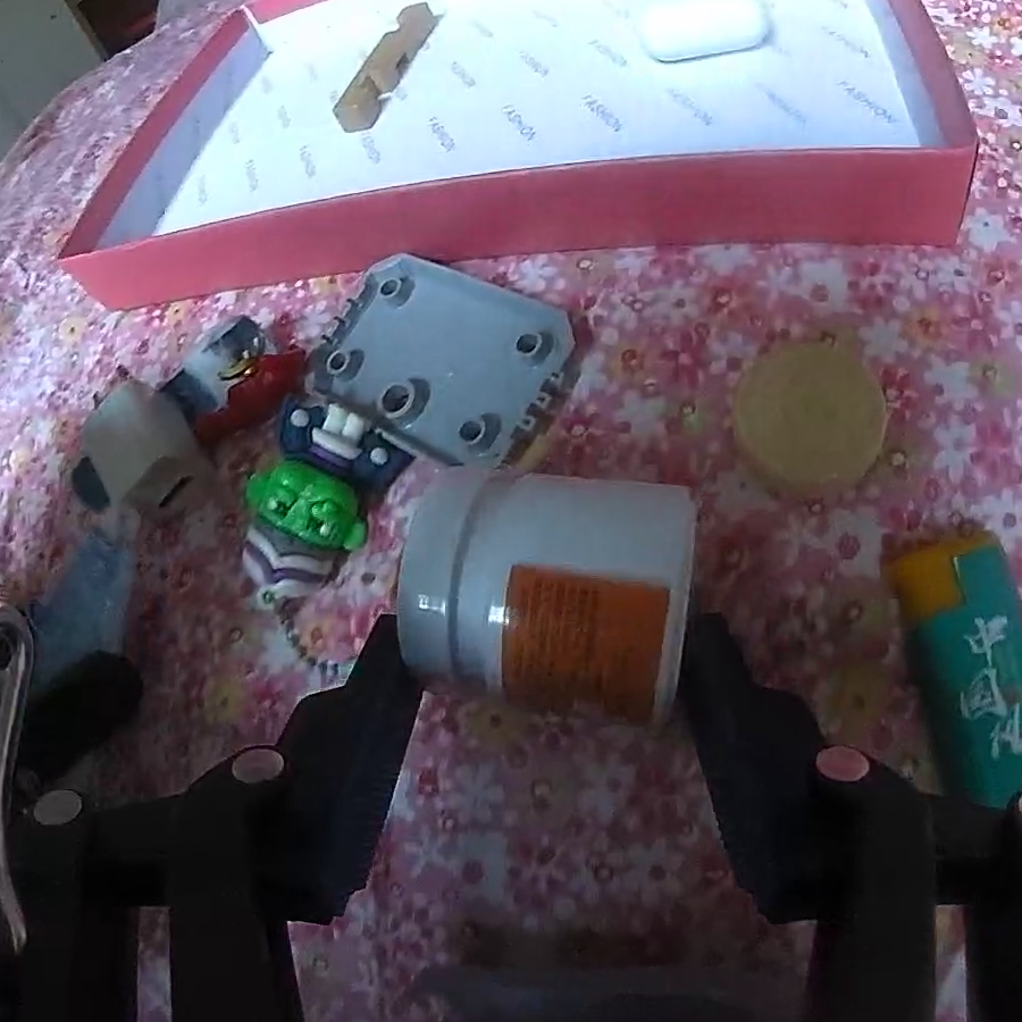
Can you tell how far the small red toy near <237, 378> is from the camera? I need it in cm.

around 16.8 cm

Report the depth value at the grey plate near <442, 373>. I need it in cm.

around 16.5 cm

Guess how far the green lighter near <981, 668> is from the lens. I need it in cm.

around 10.2 cm

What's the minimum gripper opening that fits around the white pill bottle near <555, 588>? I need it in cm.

around 4.3 cm

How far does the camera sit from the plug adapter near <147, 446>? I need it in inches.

around 6.2 in

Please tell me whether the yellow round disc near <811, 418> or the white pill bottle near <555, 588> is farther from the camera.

the yellow round disc

